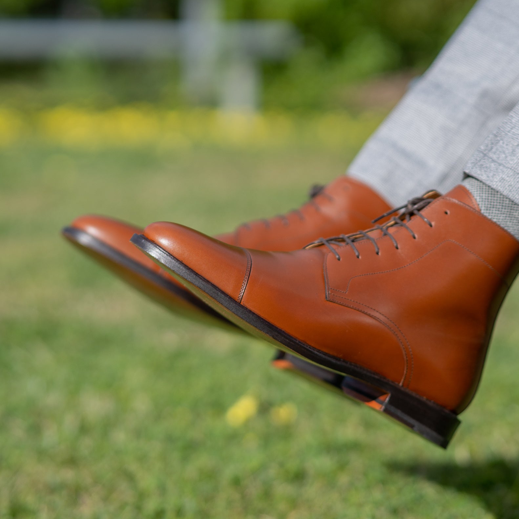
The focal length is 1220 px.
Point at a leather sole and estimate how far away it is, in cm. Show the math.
Position in the image: (350, 373)
Endpoints: (130, 239), (452, 433)
Span in the image = √((452 - 130)² + (433 - 239)²) = 376 px
Real span ≈ 30.6 cm
Distance from the camera = focal length × real span / span in the image = 1220 × 30.6 / 376 = 99.3 cm
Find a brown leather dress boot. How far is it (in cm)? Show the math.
Position in the image: (368, 300)
Endpoints: (132, 238), (493, 320)
Span in the image = √((493 - 132)² + (320 - 238)²) = 370 px
Real span ≈ 30.6 cm
Distance from the camera = focal length × real span / span in the image = 1220 × 30.6 / 370 = 100.9 cm
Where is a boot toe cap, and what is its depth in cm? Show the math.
Position in the image: (204, 256)
Endpoints: (149, 225), (247, 279)
Span in the image = √((247 - 149)² + (279 - 225)²) = 112 px
Real span ≈ 8.8 cm
Distance from the camera = focal length × real span / span in the image = 1220 × 8.8 / 112 = 95.9 cm
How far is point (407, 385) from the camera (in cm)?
101.4
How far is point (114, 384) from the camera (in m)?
1.516
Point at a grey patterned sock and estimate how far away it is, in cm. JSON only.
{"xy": [509, 215], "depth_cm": 100.2}
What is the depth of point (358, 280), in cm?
101.5
